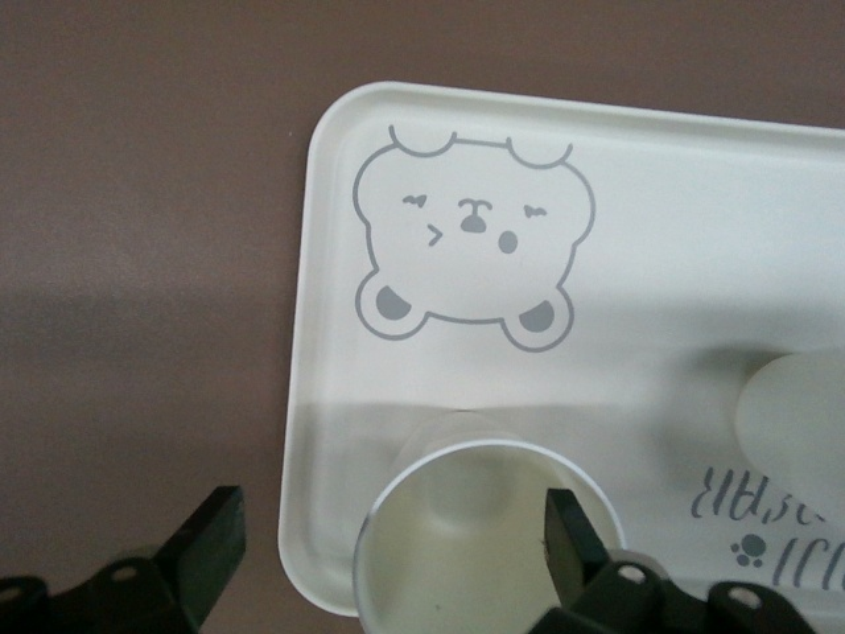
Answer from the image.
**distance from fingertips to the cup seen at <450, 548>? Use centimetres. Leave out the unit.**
5.7

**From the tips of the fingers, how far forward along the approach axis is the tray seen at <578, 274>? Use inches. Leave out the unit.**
2.5

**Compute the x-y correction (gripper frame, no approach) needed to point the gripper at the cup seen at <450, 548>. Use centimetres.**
2.0 right / 3.4 down

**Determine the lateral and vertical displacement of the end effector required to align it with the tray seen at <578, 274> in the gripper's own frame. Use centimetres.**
7.6 right / 7.8 up

